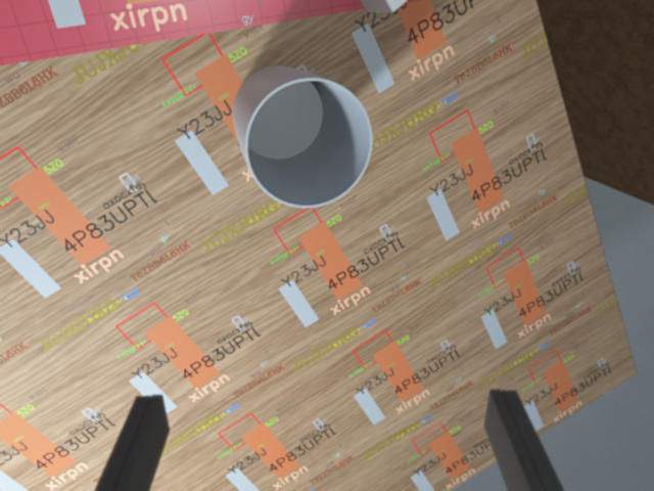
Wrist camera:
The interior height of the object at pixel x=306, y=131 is 117 millimeters.
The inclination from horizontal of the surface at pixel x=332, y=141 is 88 degrees.
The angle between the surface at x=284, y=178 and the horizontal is 88 degrees.
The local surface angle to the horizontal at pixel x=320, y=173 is 88 degrees.
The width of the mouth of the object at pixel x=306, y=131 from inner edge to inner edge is 85 millimeters.
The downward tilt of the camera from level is 62 degrees.
